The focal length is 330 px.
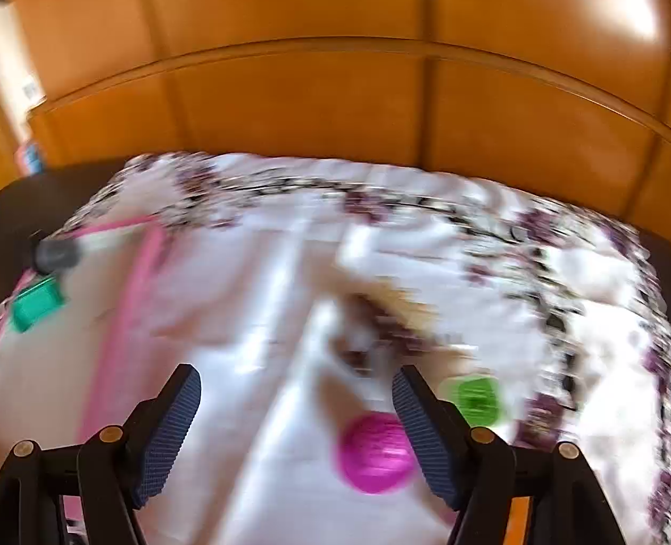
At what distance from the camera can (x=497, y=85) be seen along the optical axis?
333 millimetres

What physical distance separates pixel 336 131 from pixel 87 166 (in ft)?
1.714

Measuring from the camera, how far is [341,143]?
0.453 metres

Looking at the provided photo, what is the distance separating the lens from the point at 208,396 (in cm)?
21.0

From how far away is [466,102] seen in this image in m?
0.363

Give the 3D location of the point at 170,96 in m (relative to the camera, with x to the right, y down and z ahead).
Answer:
(-0.258, -0.290, 0.422)

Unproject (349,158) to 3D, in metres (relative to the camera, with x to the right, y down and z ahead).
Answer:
(0.023, -0.170, 0.468)

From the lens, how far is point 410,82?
0.363 m

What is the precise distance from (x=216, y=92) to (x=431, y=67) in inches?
12.11

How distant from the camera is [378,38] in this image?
32.6 cm

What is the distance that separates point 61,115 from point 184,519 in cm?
76.2

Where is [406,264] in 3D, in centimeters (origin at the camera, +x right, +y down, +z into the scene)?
(6.6, -0.8, 29.9)

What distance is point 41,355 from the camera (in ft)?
0.717

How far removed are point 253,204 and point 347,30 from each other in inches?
9.93

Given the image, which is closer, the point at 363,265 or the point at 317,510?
the point at 317,510

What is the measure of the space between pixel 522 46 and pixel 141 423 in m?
0.481

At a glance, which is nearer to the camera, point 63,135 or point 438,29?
point 438,29

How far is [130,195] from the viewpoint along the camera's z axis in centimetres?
39.2

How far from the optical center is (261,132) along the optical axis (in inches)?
18.07

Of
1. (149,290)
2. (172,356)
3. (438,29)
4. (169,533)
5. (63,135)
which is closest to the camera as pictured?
(169,533)

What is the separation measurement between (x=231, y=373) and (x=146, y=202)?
0.924ft

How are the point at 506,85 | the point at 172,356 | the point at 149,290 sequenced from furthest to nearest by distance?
the point at 506,85 > the point at 149,290 > the point at 172,356

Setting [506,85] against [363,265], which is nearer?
[363,265]
